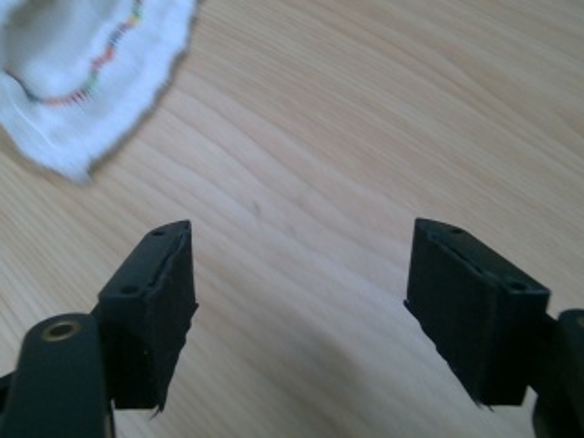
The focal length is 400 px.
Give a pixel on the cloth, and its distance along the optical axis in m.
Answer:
[77, 77], 0.180 m

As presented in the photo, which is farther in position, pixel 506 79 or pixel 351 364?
pixel 506 79

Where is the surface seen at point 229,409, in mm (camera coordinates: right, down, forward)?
(-19, 59, 121)

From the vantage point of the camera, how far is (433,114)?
0.190 metres

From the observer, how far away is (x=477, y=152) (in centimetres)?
18.1

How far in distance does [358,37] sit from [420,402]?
17.7cm

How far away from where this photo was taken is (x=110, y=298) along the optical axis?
6.4 centimetres

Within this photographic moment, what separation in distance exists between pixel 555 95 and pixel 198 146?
6.97 inches

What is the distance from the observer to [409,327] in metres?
0.139

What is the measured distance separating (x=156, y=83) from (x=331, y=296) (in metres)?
0.127

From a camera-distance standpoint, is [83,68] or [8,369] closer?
[8,369]

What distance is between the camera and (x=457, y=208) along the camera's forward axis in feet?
0.541

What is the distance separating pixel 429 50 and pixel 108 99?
6.47 inches

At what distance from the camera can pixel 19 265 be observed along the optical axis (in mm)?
136

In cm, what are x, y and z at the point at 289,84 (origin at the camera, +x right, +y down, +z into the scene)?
(-0.2, -6.5, 19.1)

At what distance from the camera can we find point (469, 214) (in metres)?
0.164

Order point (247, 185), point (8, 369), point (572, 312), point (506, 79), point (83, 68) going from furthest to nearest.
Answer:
1. point (506, 79)
2. point (83, 68)
3. point (247, 185)
4. point (8, 369)
5. point (572, 312)

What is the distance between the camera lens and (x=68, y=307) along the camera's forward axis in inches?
5.14
